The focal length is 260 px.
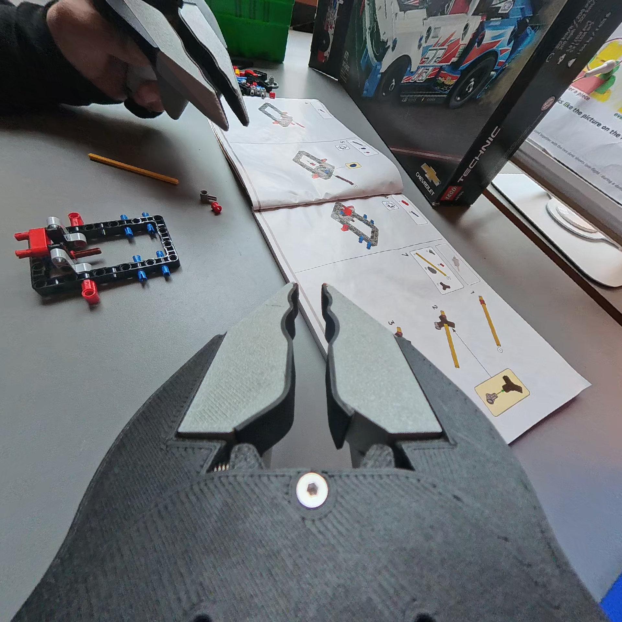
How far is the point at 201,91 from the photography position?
213mm

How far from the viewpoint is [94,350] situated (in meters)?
0.165

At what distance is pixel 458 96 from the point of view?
11.11 inches

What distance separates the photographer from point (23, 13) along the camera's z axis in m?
0.220

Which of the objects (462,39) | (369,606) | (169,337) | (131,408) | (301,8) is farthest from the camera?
(301,8)

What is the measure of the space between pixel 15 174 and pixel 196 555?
0.343 m

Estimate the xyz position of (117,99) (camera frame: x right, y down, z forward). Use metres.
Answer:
(-0.197, -0.215, 0.266)

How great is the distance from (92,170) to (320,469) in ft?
1.073

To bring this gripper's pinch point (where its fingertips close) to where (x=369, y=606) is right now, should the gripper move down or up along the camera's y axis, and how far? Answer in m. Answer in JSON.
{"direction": "down", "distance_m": 0.056}

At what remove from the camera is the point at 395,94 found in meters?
0.373

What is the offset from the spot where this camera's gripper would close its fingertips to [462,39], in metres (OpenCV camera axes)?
(0.158, -0.268, 0.119)

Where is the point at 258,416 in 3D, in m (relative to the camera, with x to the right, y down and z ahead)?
(-0.014, 0.027, 0.067)

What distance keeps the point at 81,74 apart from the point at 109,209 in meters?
0.135

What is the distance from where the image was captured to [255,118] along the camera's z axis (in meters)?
0.364

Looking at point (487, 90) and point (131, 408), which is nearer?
point (131, 408)

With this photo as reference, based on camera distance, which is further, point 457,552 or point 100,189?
point 100,189

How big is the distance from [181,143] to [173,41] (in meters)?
0.105

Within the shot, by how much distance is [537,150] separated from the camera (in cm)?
28.8

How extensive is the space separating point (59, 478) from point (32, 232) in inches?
6.01

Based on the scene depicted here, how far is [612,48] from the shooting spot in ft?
0.870

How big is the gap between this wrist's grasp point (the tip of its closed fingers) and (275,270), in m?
0.084

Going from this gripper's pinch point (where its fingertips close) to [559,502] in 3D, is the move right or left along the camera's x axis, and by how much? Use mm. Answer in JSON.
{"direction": "right", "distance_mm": 161}

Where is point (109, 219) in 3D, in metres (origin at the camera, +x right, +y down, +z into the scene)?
(-0.172, -0.078, 0.222)

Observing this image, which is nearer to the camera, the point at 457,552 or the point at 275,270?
the point at 457,552

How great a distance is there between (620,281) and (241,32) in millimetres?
678

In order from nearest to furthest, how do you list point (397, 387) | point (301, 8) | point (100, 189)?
point (397, 387)
point (100, 189)
point (301, 8)

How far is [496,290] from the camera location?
269 mm
